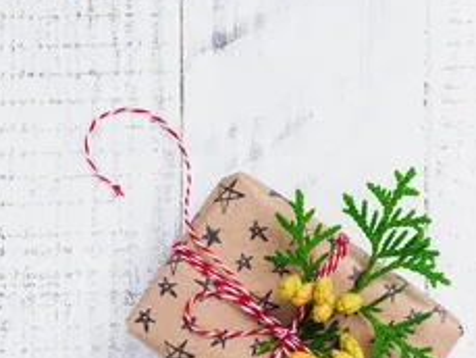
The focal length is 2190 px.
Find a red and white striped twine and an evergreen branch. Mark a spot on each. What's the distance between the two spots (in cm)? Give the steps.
Red and white striped twine: at (287, 344), depth: about 88.0 cm
Evergreen branch: at (393, 232), depth: about 90.1 cm
Offset in the image plane: about 6.0 cm
Depth offset = 90.1 - 88.0 = 2.1 cm
Straight-line distance = sqrt(offset in the image plane^2 + depth offset^2) = sqrt(6.0^2 + 2.1^2) = 6.4 cm
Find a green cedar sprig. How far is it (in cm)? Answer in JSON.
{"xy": [385, 259], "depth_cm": 91.9}
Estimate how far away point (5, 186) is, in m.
0.93
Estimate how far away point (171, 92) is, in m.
0.94
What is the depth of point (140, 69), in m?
0.94
